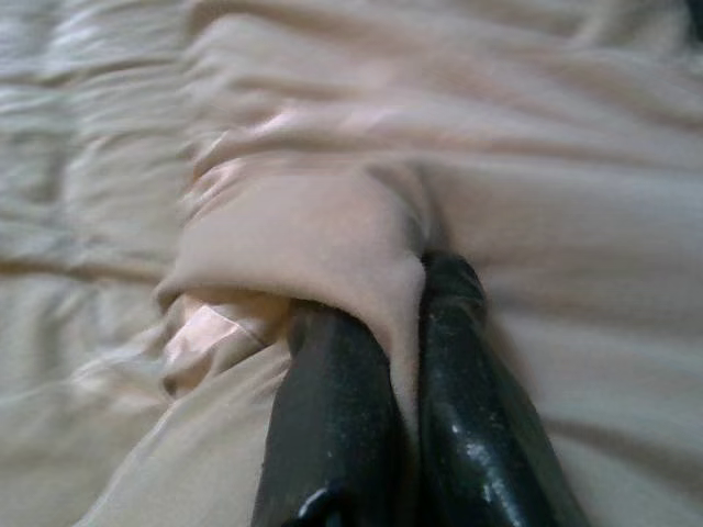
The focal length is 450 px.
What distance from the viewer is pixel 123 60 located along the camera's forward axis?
407 mm

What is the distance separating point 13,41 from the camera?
0.402 m

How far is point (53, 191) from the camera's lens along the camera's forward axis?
0.348 m

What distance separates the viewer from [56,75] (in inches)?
15.54

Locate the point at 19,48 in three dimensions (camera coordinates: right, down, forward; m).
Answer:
(-0.307, -0.197, 0.400)

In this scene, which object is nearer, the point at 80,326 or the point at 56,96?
the point at 80,326

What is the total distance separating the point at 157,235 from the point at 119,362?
0.097 meters

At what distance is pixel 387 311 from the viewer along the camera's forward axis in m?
0.066

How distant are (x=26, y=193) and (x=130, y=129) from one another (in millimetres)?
96

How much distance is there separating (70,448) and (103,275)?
0.384 feet

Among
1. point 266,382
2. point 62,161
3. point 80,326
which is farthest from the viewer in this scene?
point 62,161

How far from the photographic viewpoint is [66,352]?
29.3 cm

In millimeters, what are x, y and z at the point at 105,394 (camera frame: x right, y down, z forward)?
(-161, 86, 283)

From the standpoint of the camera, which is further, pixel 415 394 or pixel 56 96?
pixel 56 96

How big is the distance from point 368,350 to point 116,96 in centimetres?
42.7

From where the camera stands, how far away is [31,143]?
363 millimetres

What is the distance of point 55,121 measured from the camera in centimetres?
37.6

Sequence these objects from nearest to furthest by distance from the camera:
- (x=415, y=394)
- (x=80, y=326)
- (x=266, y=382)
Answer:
(x=415, y=394) < (x=266, y=382) < (x=80, y=326)

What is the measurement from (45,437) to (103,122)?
258 millimetres

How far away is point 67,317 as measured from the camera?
0.303 metres

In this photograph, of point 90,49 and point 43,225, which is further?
point 90,49

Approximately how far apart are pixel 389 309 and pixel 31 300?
13.16 inches

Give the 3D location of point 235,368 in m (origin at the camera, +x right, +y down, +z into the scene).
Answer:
(-0.028, 0.025, 0.103)
